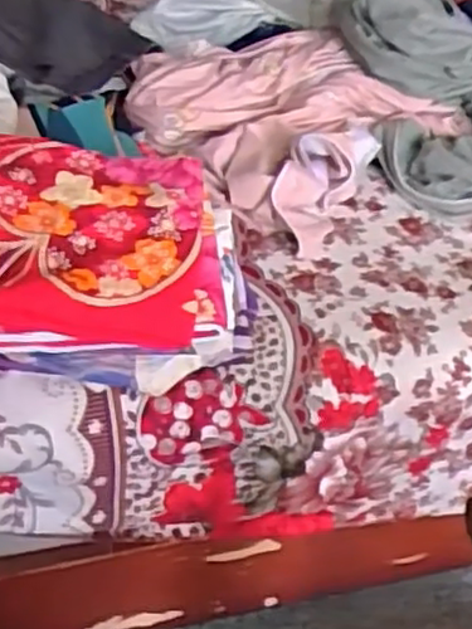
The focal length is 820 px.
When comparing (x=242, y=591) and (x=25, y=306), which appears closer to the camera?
(x=25, y=306)

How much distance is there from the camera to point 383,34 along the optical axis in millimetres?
848

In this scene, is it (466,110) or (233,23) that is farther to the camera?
(233,23)

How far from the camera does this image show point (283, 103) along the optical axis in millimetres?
852

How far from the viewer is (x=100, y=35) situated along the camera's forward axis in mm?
904

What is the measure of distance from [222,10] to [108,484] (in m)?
0.615

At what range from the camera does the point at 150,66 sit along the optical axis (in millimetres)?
874

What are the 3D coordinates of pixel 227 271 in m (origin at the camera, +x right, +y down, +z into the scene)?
(-0.007, -0.034, 0.634)

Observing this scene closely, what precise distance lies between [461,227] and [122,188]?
0.381 meters

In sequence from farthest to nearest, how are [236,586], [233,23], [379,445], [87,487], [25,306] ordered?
[233,23] > [236,586] > [379,445] > [87,487] > [25,306]

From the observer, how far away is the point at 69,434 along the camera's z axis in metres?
0.599

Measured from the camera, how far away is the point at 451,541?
87.2cm

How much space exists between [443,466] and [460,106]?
37.7 centimetres

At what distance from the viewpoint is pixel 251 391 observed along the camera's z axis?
2.109ft

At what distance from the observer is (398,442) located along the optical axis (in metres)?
0.721

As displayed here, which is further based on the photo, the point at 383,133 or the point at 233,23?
the point at 233,23

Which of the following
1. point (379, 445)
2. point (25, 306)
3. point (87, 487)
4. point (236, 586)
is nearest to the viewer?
point (25, 306)

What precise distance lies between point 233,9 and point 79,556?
650mm

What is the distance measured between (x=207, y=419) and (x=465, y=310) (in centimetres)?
25.5

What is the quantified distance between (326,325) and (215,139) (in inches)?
9.53

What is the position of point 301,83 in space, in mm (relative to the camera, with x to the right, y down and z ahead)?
(70, -248, 868)

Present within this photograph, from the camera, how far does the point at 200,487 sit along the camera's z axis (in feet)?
2.203

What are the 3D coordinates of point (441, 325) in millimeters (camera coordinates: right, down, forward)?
(174, 8, 710)
